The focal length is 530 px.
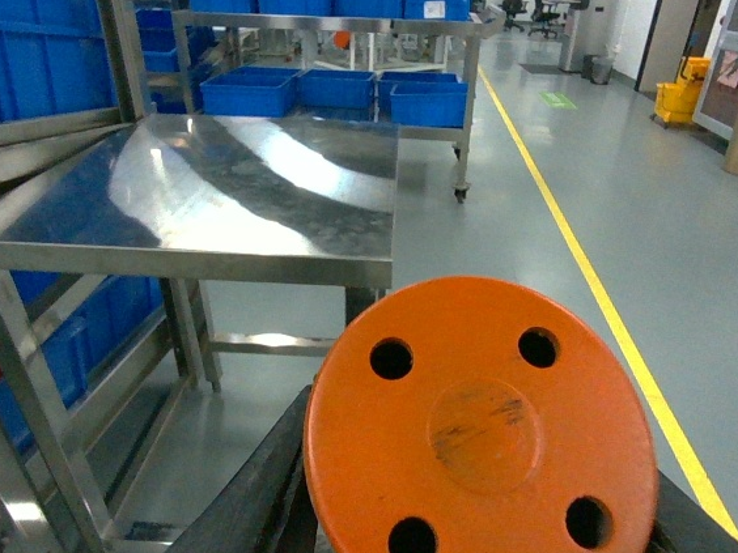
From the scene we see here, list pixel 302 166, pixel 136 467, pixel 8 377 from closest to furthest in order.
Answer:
pixel 8 377, pixel 302 166, pixel 136 467

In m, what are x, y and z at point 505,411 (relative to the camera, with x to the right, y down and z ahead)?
(0.018, 0.018, 0.068)

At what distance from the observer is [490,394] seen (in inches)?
2.70

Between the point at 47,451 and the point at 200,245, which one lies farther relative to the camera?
the point at 47,451

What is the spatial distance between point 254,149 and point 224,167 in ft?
0.35

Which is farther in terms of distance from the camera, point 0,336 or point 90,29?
point 90,29

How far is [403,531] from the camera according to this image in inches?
2.58

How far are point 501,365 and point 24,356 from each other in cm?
82.6

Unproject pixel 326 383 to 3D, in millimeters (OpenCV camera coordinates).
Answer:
(-6, 14, 70)

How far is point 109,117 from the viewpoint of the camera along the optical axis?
1082 millimetres

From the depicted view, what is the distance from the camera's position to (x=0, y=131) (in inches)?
31.70

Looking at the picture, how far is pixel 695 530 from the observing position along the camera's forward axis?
0.222 ft

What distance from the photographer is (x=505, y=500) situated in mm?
65

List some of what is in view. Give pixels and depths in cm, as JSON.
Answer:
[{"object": "orange cap", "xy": [480, 432], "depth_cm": 6.7}, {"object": "steel counter", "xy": [212, 205], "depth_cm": 73.8}]

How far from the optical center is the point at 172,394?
4.677 ft

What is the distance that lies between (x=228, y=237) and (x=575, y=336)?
2.039 feet

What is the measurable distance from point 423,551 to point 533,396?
0.95 inches

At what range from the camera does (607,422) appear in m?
0.07
